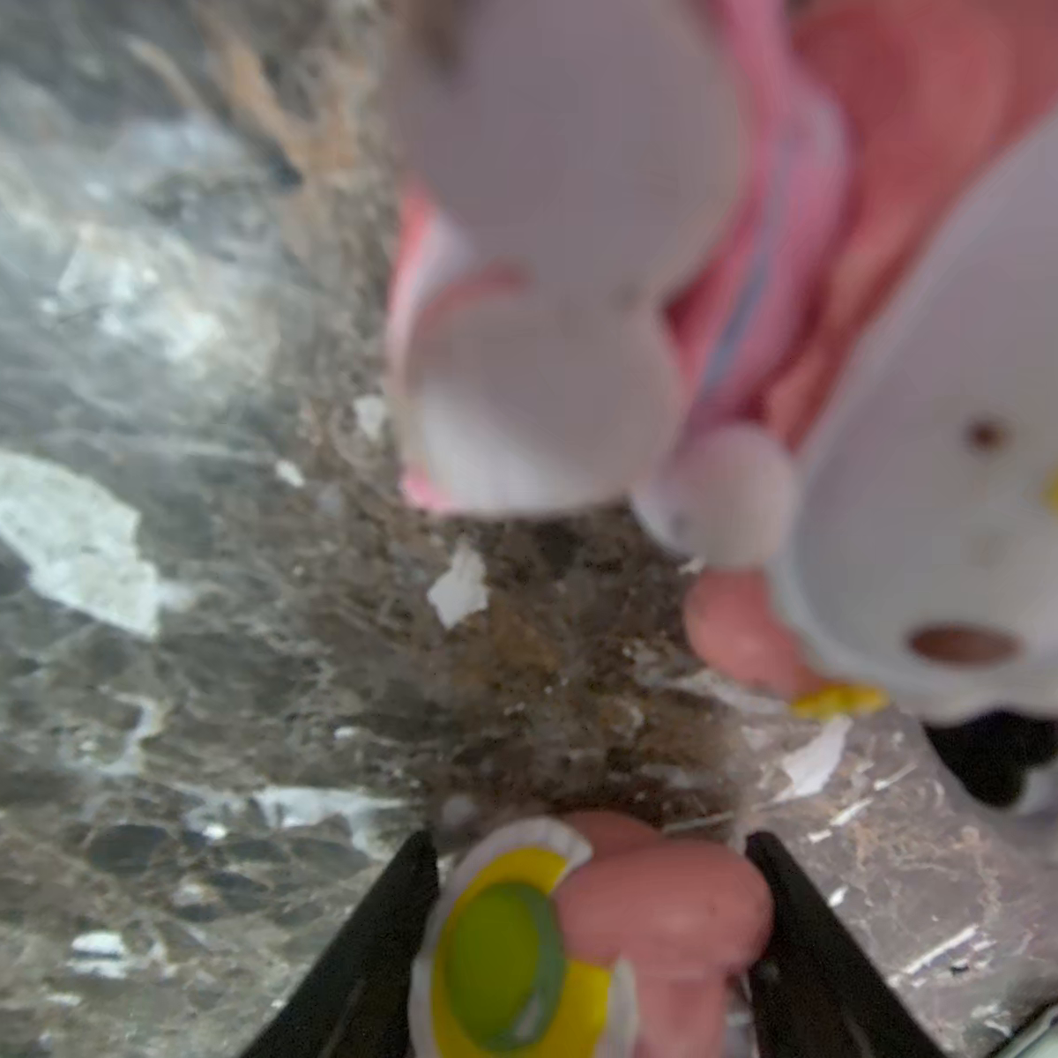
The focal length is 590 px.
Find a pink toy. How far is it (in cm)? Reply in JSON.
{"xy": [662, 905], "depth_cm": 7.1}
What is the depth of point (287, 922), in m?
0.105
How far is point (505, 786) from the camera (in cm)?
9.4
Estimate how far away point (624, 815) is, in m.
0.094
